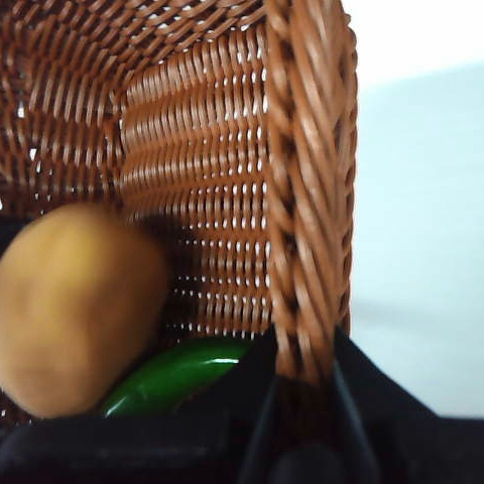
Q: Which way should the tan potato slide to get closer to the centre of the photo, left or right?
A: Right
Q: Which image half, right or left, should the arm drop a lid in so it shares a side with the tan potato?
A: Left
